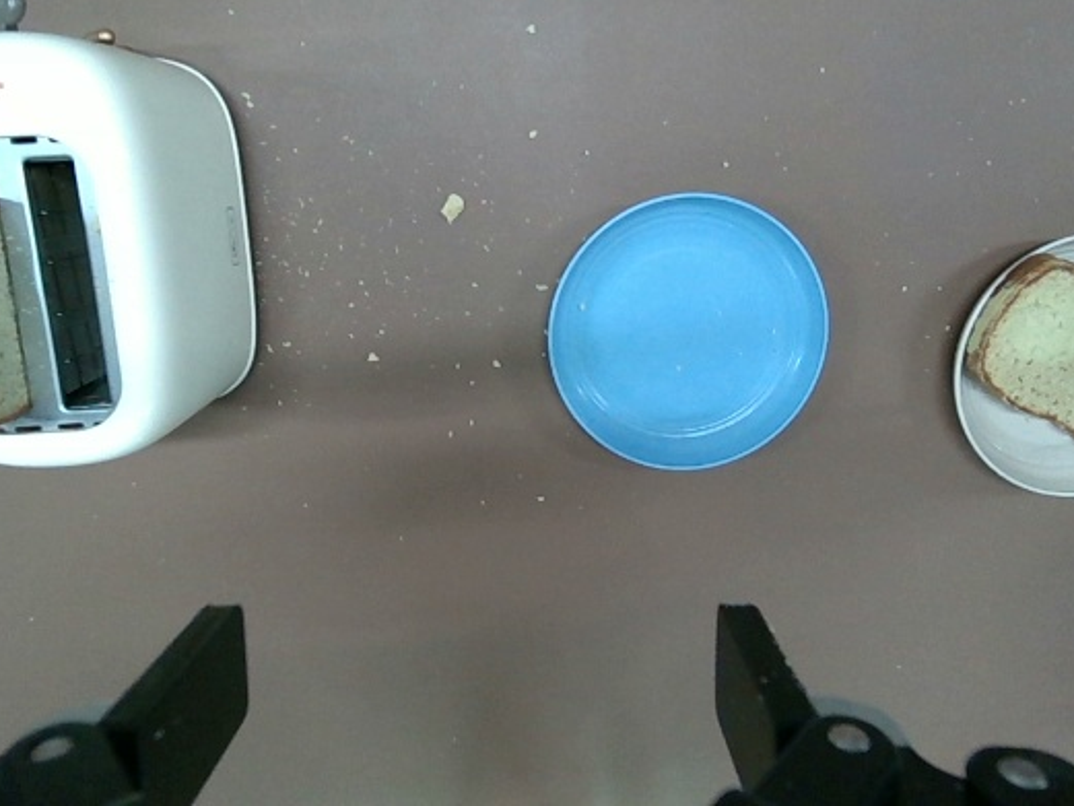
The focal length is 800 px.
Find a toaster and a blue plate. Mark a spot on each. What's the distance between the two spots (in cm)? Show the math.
Toaster: pixel (104, 147), depth ≈ 39.3 cm
Blue plate: pixel (689, 320), depth ≈ 58.1 cm
Difference across the image ≈ 33.7 cm
Depth difference = 58.1 − 39.3 = 18.8 cm
Total distance = √(difference across the image² + depth difference²) = √(33.7² + 18.8²) = 38.6 cm
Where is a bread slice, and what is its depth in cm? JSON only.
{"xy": [1066, 341], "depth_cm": 56.6}
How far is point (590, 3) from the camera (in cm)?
54.2
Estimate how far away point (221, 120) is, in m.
0.517
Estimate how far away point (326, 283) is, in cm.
56.9
